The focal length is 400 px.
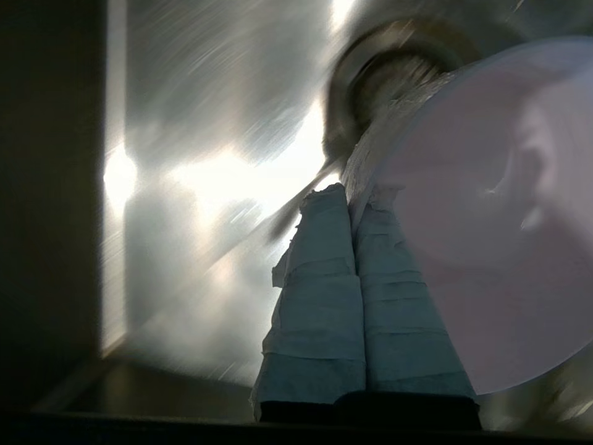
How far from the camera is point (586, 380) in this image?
327 mm

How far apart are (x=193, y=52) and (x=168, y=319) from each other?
244mm

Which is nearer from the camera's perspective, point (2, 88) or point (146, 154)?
point (2, 88)

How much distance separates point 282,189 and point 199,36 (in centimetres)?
14.1

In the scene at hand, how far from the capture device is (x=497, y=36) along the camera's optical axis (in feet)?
0.93

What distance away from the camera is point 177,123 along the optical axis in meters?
0.35

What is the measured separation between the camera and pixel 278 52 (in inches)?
12.45

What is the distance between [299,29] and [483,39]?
0.14 metres

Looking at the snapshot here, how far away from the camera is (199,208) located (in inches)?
14.26

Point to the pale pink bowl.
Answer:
[529,217]

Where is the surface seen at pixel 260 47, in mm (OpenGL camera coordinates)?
(-28, 139, -318)

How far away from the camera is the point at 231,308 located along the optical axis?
0.37 meters

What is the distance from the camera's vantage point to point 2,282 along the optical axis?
26.4 cm

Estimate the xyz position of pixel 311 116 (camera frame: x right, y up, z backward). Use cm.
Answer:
(1.2, 8.7, -32.5)

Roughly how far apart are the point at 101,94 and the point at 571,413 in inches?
18.78

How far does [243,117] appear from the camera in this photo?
0.34 m

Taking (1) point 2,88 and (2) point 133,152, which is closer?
(1) point 2,88
